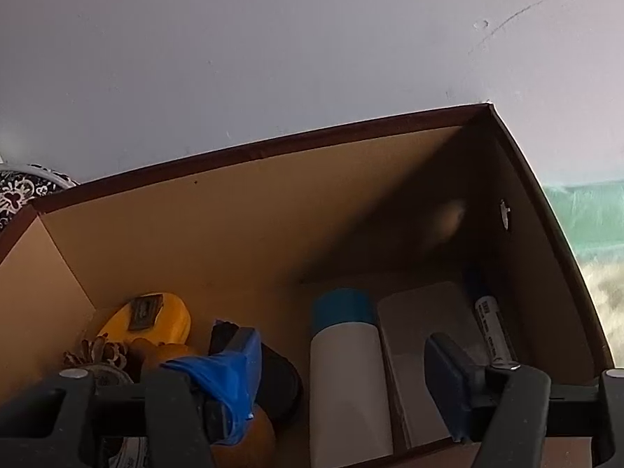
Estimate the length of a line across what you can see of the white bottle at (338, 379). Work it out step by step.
Actual size ≈ 3.9 cm
Opposite edges: (310, 382), (384, 375)
Size in pixels = sqrt((384 - 310)^2 + (382 - 375)^2) = 74 px
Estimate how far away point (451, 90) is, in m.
0.294
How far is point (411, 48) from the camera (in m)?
0.284
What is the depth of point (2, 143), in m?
0.365
